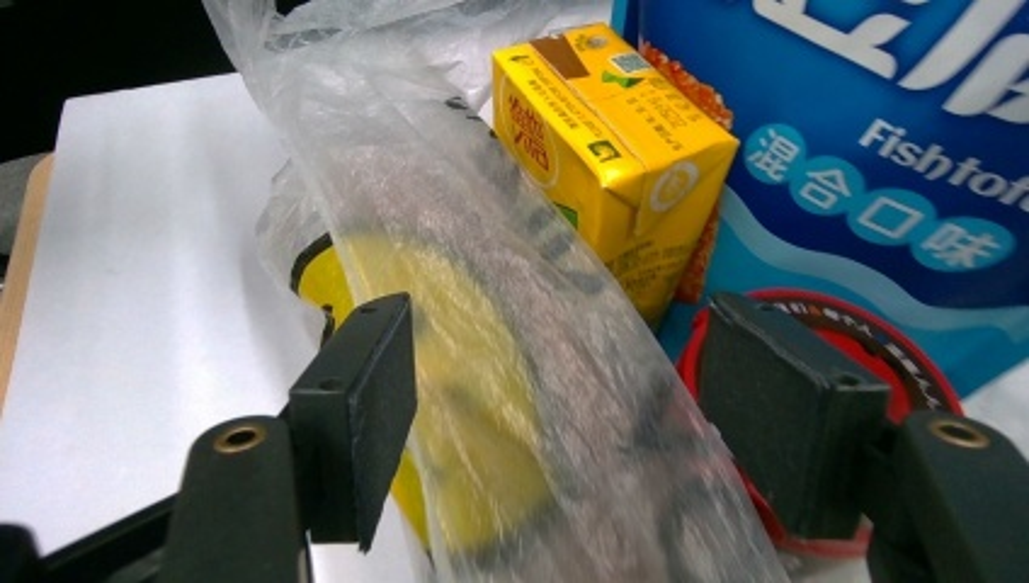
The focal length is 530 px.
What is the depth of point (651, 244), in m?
0.145
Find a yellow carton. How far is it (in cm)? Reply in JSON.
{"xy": [620, 149], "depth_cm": 12.3}
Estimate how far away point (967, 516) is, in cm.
5.0
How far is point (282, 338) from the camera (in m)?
0.217
